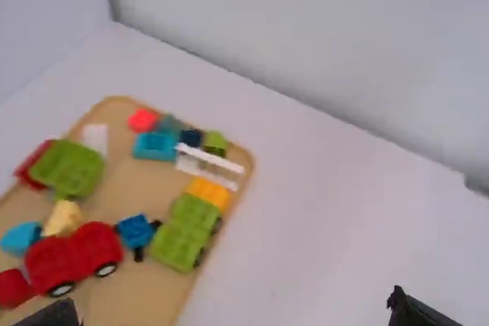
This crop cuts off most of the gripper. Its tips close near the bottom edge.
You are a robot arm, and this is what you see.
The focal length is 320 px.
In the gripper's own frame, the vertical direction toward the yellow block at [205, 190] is down.
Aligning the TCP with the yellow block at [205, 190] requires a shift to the left.
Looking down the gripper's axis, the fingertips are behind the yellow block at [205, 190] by 32.4 centimetres.
